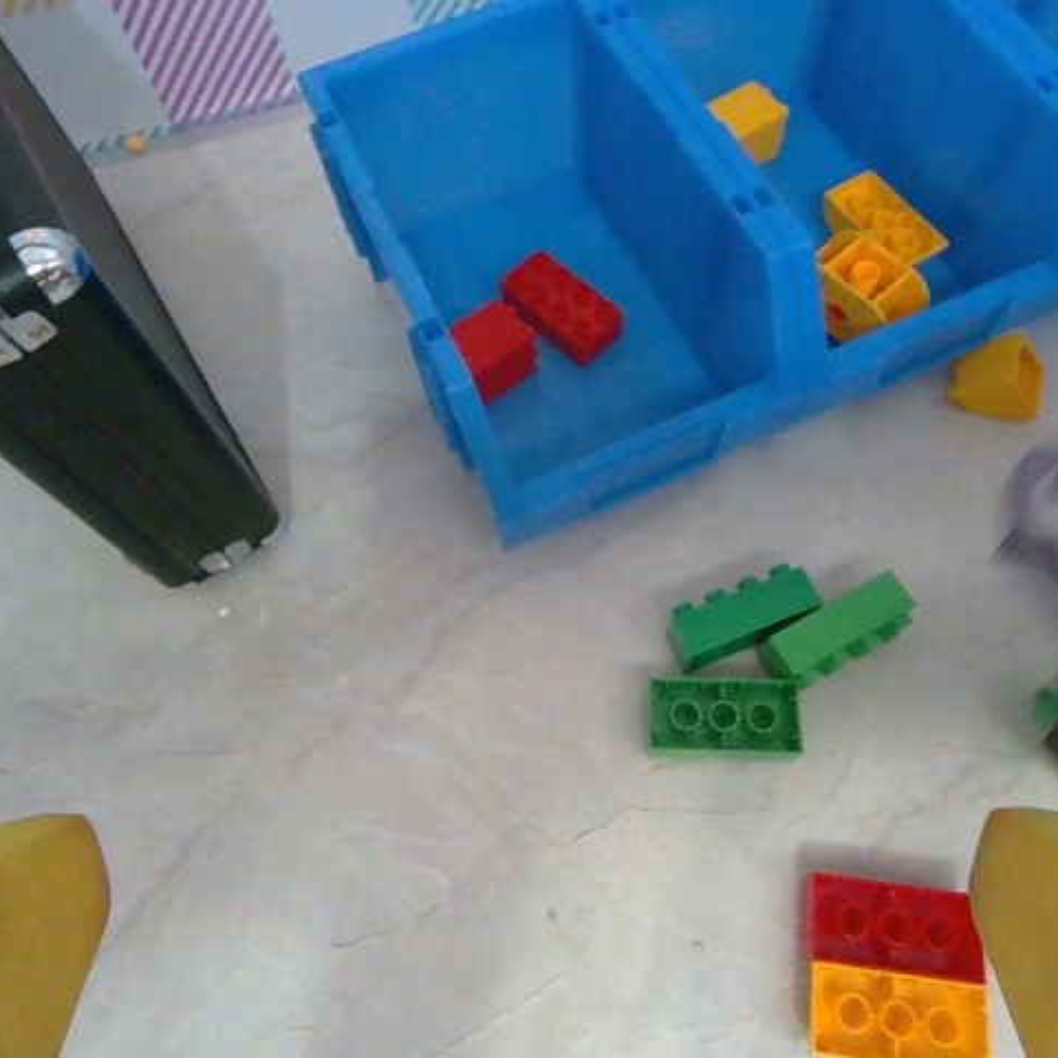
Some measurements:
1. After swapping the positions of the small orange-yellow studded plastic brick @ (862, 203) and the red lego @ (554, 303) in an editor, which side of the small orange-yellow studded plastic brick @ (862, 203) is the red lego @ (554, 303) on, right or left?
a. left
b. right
b
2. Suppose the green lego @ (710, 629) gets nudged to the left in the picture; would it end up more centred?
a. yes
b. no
a
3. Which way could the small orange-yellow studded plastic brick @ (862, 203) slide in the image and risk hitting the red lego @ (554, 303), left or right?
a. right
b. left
b
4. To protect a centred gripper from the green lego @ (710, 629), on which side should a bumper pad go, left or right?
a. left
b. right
b
